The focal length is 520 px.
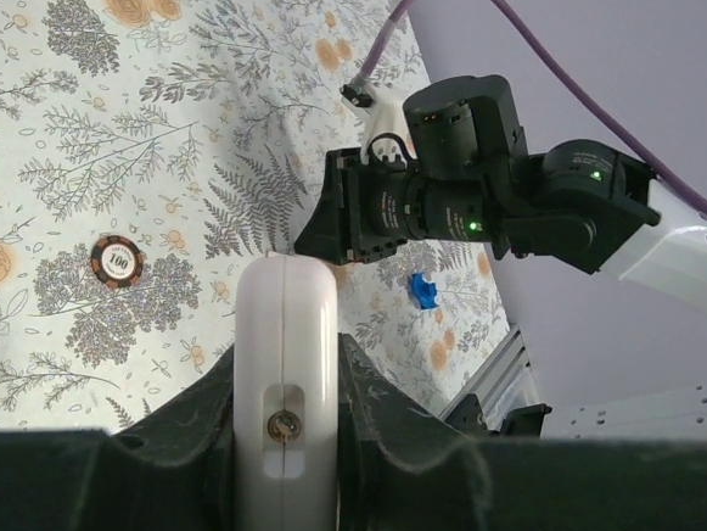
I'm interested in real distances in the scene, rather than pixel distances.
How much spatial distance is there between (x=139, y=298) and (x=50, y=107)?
15.2cm

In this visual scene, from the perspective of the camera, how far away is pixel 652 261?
36.0 centimetres

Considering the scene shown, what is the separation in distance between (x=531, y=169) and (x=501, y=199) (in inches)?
1.57

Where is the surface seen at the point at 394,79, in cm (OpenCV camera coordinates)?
(5.6, -26.1, 74.9)

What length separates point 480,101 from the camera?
0.35m

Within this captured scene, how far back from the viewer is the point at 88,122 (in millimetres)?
380

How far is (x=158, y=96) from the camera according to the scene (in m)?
0.43

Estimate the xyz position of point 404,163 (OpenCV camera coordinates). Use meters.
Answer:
(0.041, -0.085, 0.444)

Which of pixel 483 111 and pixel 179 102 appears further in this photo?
pixel 179 102

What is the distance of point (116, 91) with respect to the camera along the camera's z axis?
403 mm

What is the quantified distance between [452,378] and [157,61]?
0.53 metres

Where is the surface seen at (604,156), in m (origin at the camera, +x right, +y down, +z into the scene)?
(0.167, -0.073, 0.368)

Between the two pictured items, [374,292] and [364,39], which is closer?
[374,292]

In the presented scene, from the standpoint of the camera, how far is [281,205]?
20.70 inches

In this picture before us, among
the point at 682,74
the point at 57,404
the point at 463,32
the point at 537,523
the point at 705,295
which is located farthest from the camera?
the point at 463,32

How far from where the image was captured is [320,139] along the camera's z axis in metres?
0.59

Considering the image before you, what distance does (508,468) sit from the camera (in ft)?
0.12

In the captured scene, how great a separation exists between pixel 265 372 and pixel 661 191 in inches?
14.18

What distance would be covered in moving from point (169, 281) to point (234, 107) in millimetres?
191

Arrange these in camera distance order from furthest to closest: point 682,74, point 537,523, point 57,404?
point 682,74
point 57,404
point 537,523

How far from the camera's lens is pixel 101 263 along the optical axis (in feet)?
1.20

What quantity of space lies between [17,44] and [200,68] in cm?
16.0

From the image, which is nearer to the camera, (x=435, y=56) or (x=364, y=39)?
(x=364, y=39)
